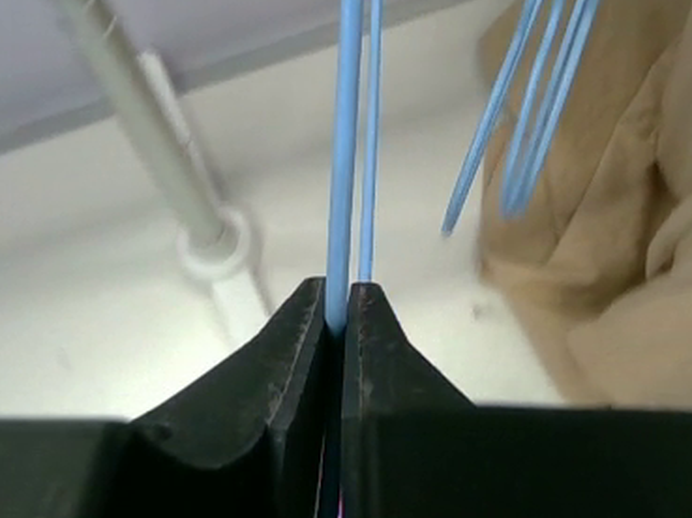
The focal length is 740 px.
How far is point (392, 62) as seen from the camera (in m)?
0.603

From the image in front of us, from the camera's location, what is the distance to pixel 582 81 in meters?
0.537

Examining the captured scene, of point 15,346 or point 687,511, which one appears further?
point 15,346

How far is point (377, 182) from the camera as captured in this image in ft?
1.840

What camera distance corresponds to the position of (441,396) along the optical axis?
8.7 cm

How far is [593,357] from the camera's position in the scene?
0.390 meters

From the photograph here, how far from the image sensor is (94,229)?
22.48 inches

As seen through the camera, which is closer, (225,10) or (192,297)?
(192,297)

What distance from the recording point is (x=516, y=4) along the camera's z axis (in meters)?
0.588

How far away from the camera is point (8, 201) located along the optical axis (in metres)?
0.589

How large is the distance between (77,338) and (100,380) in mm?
37

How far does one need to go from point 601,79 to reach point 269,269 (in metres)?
0.285

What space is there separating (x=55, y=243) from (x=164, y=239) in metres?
0.087

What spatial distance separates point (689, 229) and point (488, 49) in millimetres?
289

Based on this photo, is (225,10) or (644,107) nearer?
(644,107)

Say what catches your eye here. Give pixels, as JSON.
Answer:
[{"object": "hanger", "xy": [349, 32]}]

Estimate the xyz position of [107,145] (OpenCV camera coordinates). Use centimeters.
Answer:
(-19.5, -9.4, 60.0)

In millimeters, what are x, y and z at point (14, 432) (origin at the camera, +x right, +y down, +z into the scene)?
(-17, 9, 38)
